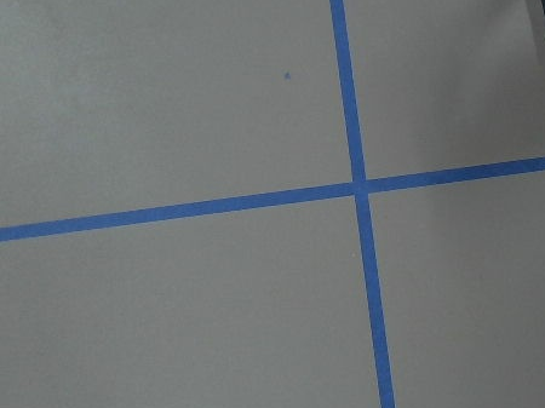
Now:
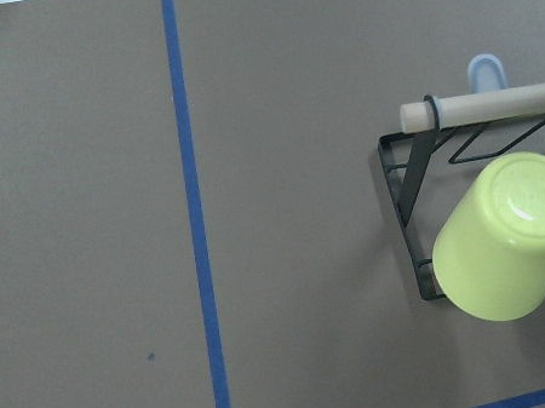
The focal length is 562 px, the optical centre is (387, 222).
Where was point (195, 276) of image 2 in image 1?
[329, 5]
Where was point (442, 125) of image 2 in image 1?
out of view
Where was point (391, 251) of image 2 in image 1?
out of view
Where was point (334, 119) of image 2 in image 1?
out of view
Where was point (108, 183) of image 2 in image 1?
out of view
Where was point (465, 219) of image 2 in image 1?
out of view
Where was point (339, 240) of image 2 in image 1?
out of view
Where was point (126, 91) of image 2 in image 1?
out of view
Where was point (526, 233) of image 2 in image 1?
out of view
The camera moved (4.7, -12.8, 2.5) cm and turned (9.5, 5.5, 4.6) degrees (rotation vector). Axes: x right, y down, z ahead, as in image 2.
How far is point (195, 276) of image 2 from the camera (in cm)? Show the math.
Same point in image 1: (329, 5)
Lens distortion: small
Without the rotation = (329, 5) rotated by (-9.5, -5.5, -4.6) degrees = (265, 111)
Disparity in y = 111 - 276 = -165 px
Pixels from centre = 111 - 222 = -111 px
Depth = (focal length × move down - pixels from centre × move ahead) / disparity = (562 × (-12.8) - (-111) × 2.5) / (-165) = (-7193.6 - (-277.5)) / (-165) = -6916.1 / (-165) = 41.9 cm
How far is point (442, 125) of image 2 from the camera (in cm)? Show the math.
Same point in image 1: out of view, so can't triangulate
Depth by eye ≈ 27.6 cm
